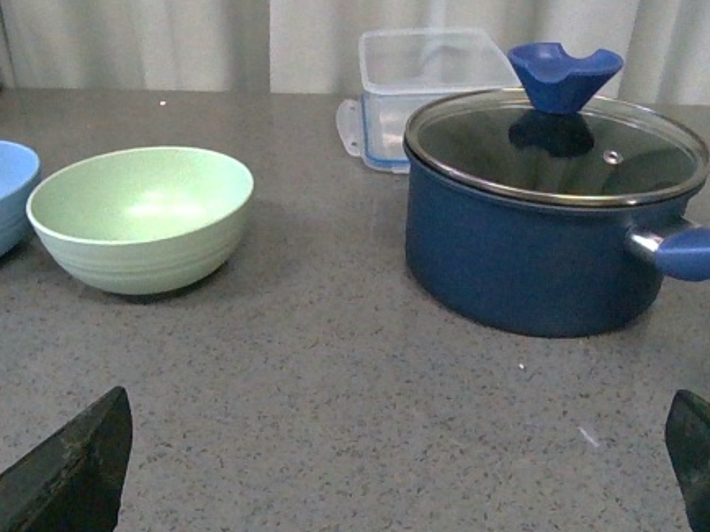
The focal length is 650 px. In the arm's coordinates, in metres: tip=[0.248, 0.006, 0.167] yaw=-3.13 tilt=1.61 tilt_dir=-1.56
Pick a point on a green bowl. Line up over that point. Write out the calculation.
Green bowl: at (133, 220)
Going straight down, the gripper lands: below the picture
Error right in the picture ≈ -0.150 m
Error up in the picture ≈ 0.326 m
Picture right, in the arm's axes = (cos(yaw), sin(yaw)) = (cos(-3.13), sin(-3.13)) = (-1.000, -0.012)
Picture up, in the arm's axes = (-sin(yaw), cos(yaw)) = (0.012, -1.000)
Move = error right × picture right + error up × picture up = -0.150 × (-1.000, -0.012) + 0.326 × (0.012, -1.000) = (0.154, -0.324) m
Target = tip + move = (0.248, 0.006) + (0.154, -0.324) = (0.402, -0.318) m
Length of the move = √(0.154² + (-0.324)²) = 0.359 m
Lined up to begin with (within 0.02 m)? 0.359 ≥ 0.02, so no
